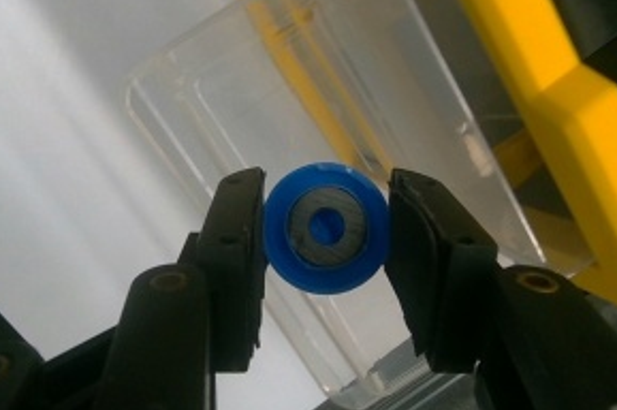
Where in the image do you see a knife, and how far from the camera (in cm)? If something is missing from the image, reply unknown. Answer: unknown
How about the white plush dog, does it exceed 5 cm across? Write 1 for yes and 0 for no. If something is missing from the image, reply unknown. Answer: unknown
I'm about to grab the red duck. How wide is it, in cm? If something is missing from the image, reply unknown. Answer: unknown
Say the depth of the blue round disc. Answer in cm. If something is missing from the image, reply unknown. Answer: approximately 9.0 cm
